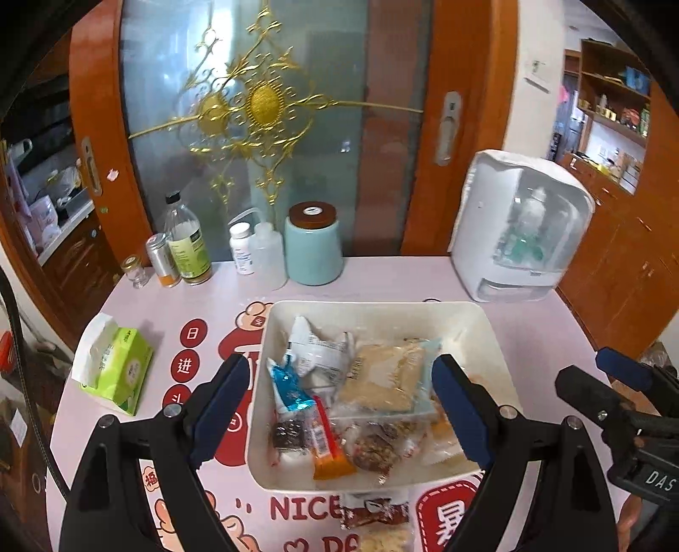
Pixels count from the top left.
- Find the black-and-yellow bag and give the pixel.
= not in frame
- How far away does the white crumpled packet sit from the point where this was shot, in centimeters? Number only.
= 32.8
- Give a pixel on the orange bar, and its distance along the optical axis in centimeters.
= x=329, y=446, 26.2 centimetres
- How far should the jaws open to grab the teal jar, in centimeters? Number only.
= 9.9
